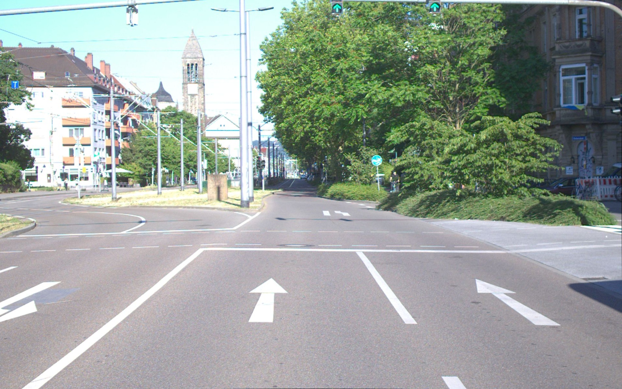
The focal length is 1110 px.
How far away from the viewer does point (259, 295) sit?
13977 millimetres

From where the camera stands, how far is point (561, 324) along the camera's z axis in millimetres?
11583

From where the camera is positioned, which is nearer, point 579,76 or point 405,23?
point 579,76

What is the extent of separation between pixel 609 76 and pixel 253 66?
82.4ft

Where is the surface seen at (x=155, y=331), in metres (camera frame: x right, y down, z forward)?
(-1.49, 1.35, 10.73)

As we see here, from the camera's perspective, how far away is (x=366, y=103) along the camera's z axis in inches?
2703

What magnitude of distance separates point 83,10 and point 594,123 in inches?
1736

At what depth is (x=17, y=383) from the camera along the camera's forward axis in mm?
8180

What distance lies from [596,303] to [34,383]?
7.66m

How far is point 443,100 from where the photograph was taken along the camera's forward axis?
70.0 m

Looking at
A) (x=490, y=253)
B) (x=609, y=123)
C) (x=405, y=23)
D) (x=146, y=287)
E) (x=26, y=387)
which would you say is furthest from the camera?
(x=405, y=23)

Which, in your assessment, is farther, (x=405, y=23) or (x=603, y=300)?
(x=405, y=23)

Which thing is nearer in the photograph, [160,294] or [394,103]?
[160,294]

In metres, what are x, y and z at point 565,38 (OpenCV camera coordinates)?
(15.60, -9.19, 67.40)

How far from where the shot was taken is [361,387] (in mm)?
8095

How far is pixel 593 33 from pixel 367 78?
14401 millimetres

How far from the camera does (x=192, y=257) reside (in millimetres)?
19577

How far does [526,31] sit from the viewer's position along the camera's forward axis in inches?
2743

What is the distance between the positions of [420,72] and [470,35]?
366 cm

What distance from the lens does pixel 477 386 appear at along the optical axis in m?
8.11

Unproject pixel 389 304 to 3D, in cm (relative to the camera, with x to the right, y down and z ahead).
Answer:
(95, 133, 1313)

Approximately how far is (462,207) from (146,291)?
79.9 ft

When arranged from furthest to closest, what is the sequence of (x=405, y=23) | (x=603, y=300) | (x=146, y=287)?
(x=405, y=23)
(x=146, y=287)
(x=603, y=300)
